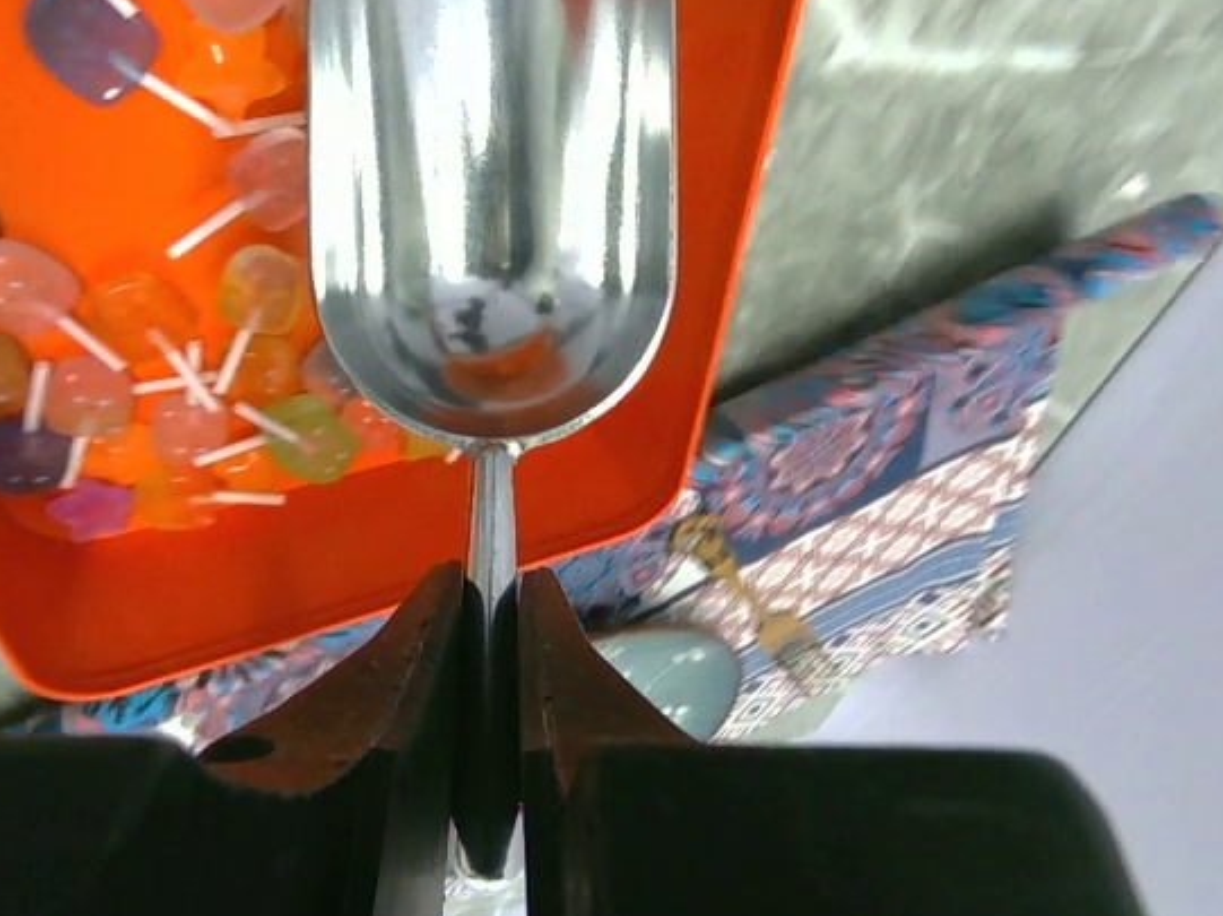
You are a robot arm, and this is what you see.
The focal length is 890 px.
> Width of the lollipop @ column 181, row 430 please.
around 2 centimetres
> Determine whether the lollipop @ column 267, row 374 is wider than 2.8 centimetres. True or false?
false
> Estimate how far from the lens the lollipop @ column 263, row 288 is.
around 22 centimetres
